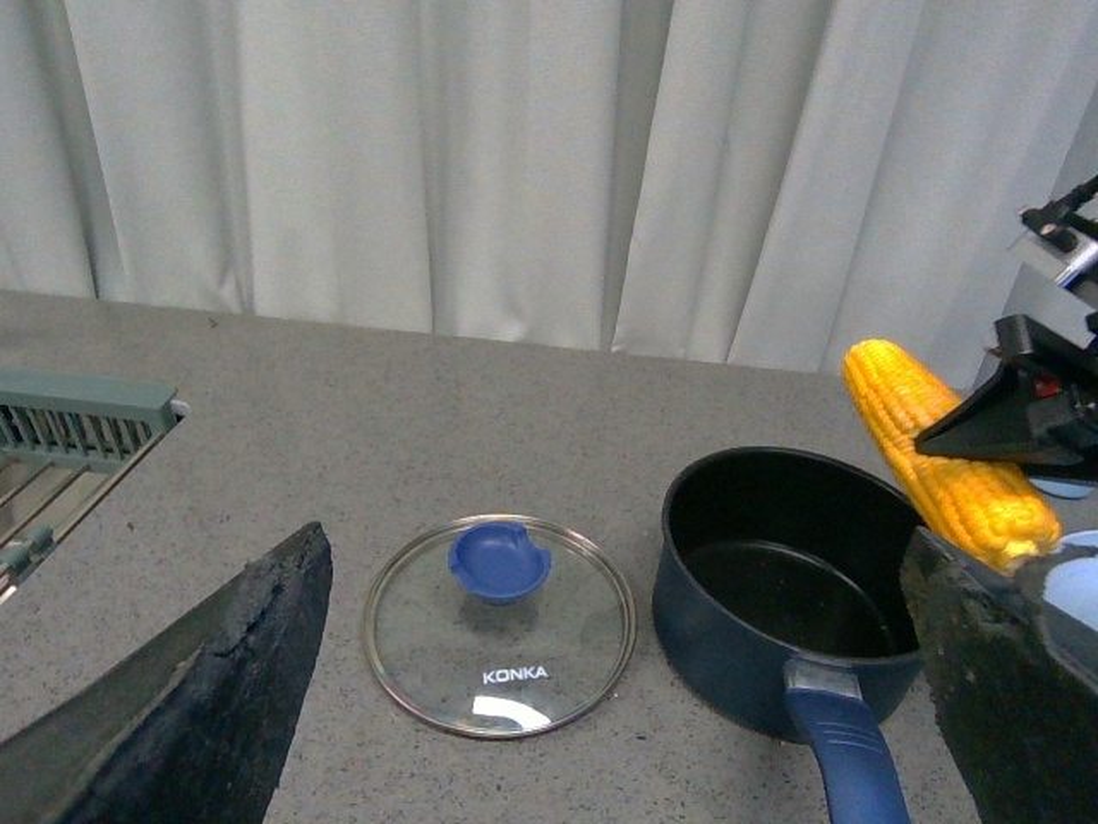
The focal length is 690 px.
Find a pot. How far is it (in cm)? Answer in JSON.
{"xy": [779, 613], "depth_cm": 44.3}
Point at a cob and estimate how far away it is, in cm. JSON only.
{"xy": [982, 505], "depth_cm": 28.3}
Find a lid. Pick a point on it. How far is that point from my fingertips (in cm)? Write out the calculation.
Where the fingertips would meet: at (617, 547), depth ~ 10.2 cm
Lid: at (501, 618), depth ~ 42.7 cm
Forward = object depth - fingertip depth = 42.7 - 10.2 = 32.5 cm
Right of the fingertips ~ -3.9 cm
Down from the fingertips ~ 10.4 cm
Straight-line distance = sqrt(forward**2 + right**2 + down**2) = sqrt(32.5**2 + (-3.9)**2 + 10.4**2) = 34.3 cm
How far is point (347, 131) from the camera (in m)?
0.634
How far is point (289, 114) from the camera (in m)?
0.632
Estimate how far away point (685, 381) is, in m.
0.696
